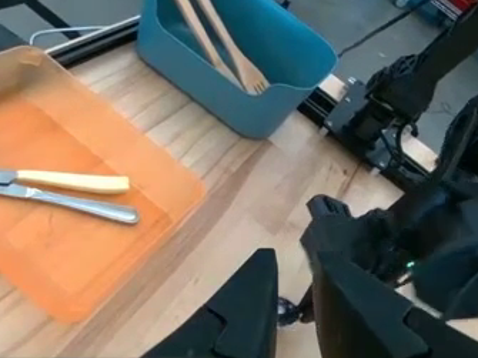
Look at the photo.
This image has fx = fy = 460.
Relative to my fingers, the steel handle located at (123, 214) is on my left.
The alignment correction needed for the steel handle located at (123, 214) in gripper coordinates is 14.9 centimeters left and 13.2 centimeters down.
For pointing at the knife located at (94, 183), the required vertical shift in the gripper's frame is down.
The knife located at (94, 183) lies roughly 41.4 centimeters from the fingertips.
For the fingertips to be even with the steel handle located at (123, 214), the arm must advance 35.0 centimeters.
